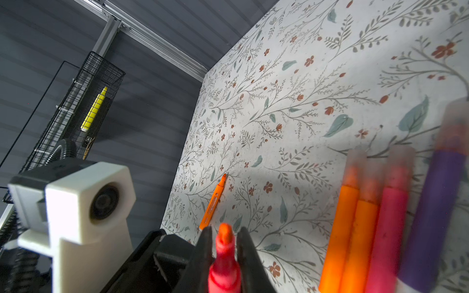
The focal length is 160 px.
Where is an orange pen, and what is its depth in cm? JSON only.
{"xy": [357, 263], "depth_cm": 13.4}
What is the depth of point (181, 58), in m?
0.72
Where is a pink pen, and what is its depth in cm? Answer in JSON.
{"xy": [381, 279], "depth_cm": 12.1}
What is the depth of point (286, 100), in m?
0.28
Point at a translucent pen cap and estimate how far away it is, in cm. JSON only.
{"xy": [357, 155], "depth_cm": 16.4}
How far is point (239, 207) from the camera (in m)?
0.29
